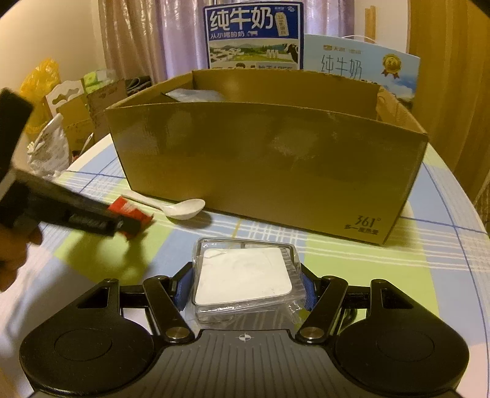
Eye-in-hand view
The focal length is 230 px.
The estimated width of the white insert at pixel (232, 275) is 0.05 metres.
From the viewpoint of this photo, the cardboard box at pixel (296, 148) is 0.18 metres away.
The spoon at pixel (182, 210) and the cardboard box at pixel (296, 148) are 0.14 metres apart.
